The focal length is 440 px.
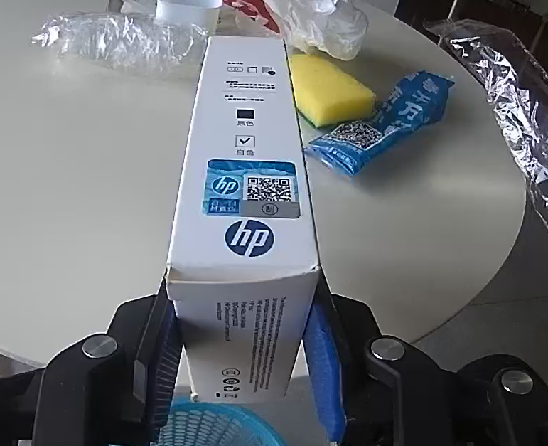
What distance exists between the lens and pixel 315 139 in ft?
1.06

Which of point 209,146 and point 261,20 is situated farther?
point 261,20

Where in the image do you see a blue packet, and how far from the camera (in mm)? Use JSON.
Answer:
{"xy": [385, 126], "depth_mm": 355}

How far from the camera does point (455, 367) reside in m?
1.08

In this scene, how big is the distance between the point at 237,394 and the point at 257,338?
0.04 m

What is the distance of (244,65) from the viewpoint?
0.14m

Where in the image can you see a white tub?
[186,5]

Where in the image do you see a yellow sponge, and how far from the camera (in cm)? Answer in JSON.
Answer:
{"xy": [328, 90], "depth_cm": 34.0}

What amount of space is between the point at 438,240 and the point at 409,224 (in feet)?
0.08

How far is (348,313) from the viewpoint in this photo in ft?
0.33

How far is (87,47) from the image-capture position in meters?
0.32

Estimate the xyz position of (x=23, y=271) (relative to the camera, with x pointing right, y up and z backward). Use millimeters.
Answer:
(-127, -29, -196)

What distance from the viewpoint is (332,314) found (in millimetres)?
96

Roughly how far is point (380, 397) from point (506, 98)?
0.25 meters

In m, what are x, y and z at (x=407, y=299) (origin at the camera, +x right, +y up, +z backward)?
(0.078, -0.046, -0.246)

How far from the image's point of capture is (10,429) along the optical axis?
2.54 inches

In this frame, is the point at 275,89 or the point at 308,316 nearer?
the point at 308,316

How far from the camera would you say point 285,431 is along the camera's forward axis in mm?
875

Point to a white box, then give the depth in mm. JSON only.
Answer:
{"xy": [246, 190], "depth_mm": 103}

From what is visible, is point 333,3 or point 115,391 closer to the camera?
point 115,391

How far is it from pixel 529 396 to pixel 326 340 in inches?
1.71
